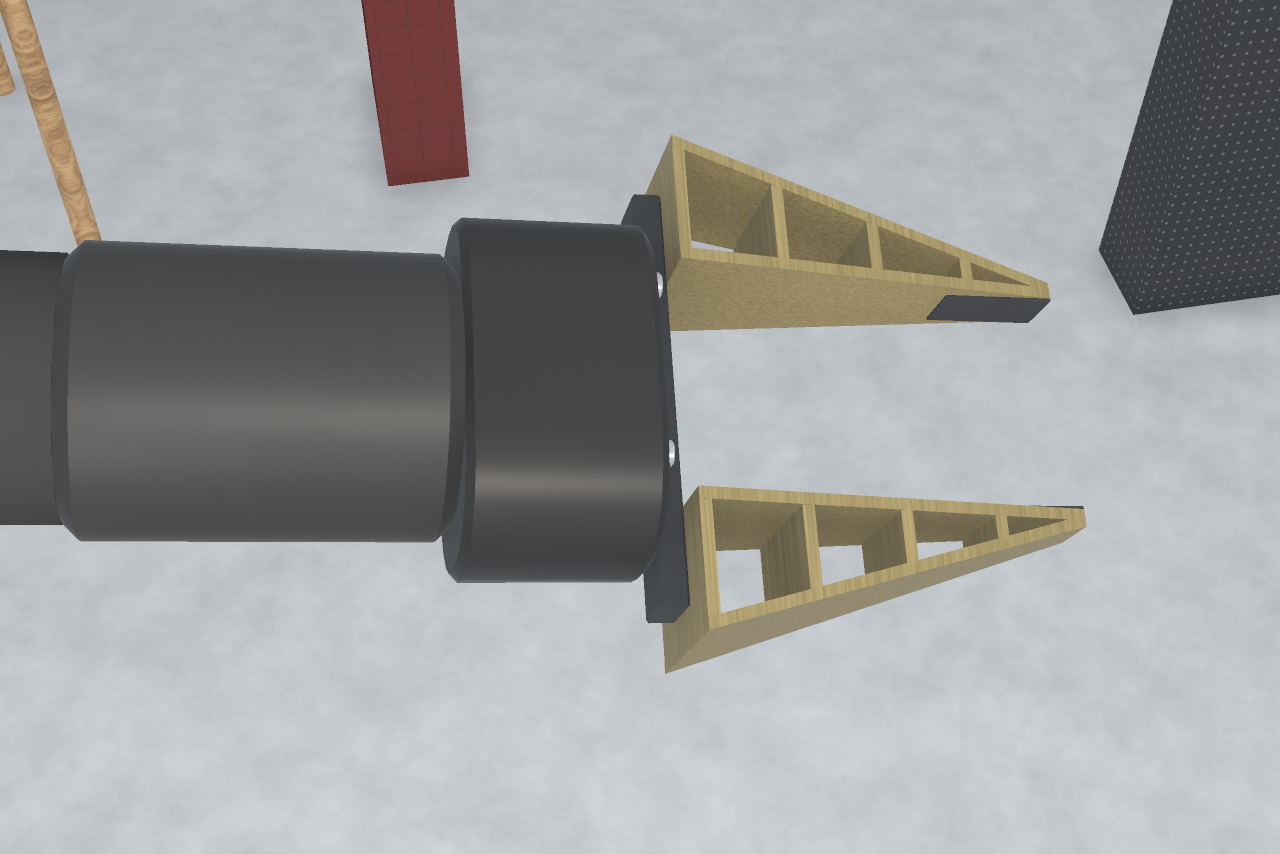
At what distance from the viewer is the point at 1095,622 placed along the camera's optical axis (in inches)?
65.75

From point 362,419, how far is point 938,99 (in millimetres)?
1996

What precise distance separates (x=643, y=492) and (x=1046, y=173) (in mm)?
1897

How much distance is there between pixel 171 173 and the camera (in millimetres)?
2087

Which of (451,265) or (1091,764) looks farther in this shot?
(1091,764)

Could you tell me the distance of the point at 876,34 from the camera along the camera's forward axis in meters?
2.29

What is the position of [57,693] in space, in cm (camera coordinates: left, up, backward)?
(55.1, -25.2, -160.5)

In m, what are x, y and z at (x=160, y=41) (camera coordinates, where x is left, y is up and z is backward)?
(0.638, 0.513, -2.258)

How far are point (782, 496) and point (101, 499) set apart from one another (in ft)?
0.40

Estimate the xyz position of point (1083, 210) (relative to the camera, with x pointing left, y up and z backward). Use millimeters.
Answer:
(-539, 263, -2061)

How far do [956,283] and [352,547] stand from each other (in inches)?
56.09

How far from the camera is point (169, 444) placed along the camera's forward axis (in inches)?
11.39

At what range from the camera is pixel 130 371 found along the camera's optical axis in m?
0.29

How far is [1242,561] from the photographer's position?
1720 mm

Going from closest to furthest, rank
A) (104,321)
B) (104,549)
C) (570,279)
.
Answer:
(104,321), (570,279), (104,549)

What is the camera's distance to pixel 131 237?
2.01 meters

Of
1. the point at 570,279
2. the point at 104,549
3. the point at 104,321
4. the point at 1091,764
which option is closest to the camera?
the point at 104,321

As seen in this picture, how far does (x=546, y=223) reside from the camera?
32.5 centimetres

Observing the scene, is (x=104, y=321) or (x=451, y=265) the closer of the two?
(x=104, y=321)

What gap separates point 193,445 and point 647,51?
2.03 m

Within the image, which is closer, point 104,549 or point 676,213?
point 676,213

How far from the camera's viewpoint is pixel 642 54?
2.25 m

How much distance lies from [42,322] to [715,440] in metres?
1.54
